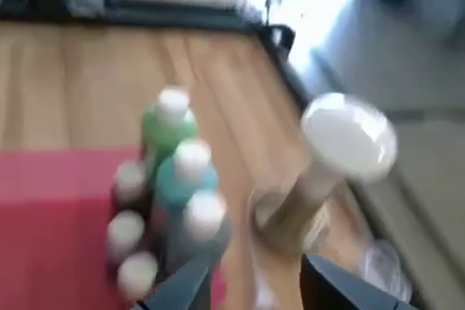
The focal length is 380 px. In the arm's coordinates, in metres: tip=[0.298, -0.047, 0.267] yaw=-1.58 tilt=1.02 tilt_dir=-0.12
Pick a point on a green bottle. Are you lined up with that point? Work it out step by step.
Green bottle: at (168, 121)
Going straight down, the gripper lands: below the picture
Offset right in the picture ~ -0.039 m
Offset up in the picture ~ 0.204 m
Picture right, in the arm's axes = (cos(yaw), sin(yaw)) = (cos(-1.58), sin(-1.58)) = (-0.009, -1.000)
Picture up, in the arm's axes = (-sin(yaw), cos(yaw)) = (1.000, -0.009)
Move = offset right * picture right + offset up * picture up = -0.039 * (-0.009, -1.000) + 0.204 * (1.000, -0.009) = (0.204, 0.037) m
New position = tip + move = (0.298, -0.047) + (0.204, 0.037) = (0.502, -0.010) m
Length of the move = sqrt(0.204**2 + 0.037**2) = 0.207 m
Lined up (within 0.02 m)? 0.207 >= 0.02, so no
